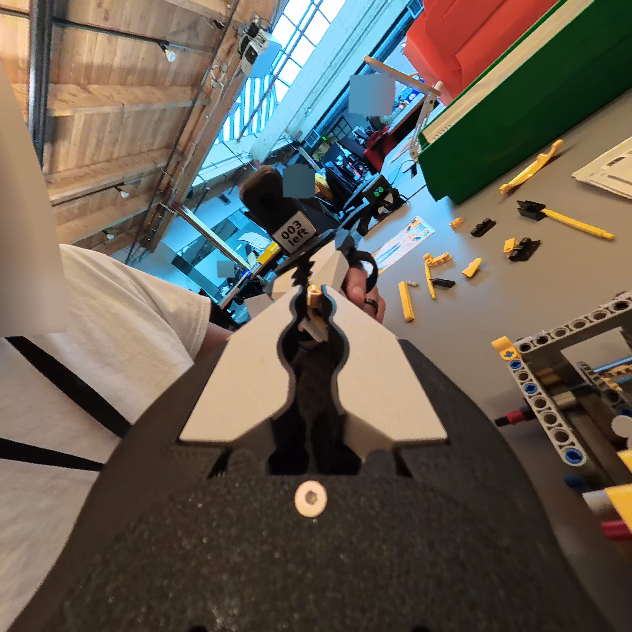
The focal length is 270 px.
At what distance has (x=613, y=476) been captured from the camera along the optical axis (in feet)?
0.378

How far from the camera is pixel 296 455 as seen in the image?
0.256 m

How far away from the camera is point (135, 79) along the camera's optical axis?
3.542 meters

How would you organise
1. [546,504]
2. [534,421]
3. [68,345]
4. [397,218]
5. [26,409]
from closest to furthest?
[546,504]
[534,421]
[26,409]
[68,345]
[397,218]

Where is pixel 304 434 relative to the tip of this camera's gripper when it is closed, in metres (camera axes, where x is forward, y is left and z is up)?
(0.115, 0.010, -0.135)

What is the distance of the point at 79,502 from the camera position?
0.213 meters

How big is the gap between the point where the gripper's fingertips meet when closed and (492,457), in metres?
0.111

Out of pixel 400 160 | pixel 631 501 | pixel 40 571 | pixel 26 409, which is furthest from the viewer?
pixel 400 160

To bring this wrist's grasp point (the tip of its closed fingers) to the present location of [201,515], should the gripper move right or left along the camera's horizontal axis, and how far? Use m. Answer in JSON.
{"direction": "left", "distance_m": 0.020}

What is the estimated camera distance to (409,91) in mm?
3406

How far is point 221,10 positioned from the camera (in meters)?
3.441

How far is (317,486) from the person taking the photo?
0.052 meters

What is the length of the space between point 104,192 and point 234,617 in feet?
19.600

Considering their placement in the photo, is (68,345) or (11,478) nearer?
(11,478)

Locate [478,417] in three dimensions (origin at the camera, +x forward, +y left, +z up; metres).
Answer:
(0.069, -0.042, -0.026)

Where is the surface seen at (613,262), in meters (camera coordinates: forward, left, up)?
(0.181, -0.202, 0.036)

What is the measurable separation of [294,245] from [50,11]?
3.311m

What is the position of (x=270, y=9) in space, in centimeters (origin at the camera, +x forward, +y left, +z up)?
(383.4, 66.4, 443.9)

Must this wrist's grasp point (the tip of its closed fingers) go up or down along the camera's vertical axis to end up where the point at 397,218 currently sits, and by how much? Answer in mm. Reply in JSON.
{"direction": "up", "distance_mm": 210}

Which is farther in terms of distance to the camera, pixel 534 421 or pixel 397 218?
pixel 397 218

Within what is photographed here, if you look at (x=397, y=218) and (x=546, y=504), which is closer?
(x=546, y=504)

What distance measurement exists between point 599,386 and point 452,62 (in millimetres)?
949

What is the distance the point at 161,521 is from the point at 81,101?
4552 mm

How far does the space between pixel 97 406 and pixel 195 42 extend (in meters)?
5.636

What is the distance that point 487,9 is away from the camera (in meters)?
0.638

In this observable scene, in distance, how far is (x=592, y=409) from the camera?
124mm

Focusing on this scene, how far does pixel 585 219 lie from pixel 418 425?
0.900 ft
